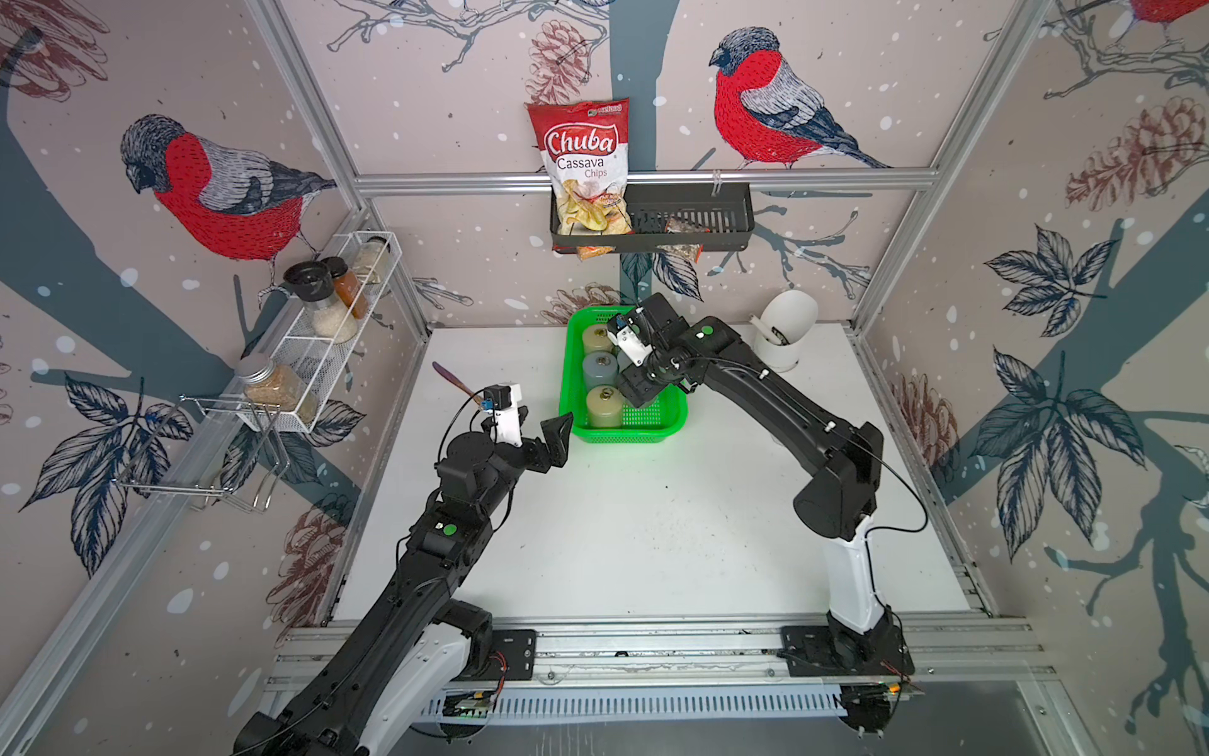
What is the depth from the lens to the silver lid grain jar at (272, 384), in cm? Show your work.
Physical size ≈ 6.4 cm
Opposite edges: (266, 407), (277, 362)
Size in the image = √((277 - 266)² + (407 - 362)²) = 46 px
Focal length ≈ 460 px
Depth = focal length · physical size / size in the image = 460 · 6.4 / 46 = 64.0 cm
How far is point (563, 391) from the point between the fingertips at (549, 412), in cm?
21.9
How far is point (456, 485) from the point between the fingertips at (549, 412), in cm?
23.5
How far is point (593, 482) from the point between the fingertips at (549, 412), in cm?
25.5
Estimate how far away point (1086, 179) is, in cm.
65.9
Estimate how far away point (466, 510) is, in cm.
57.9
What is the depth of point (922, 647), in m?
0.758
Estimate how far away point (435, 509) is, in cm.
59.4
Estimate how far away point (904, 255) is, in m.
1.074
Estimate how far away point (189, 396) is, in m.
0.603
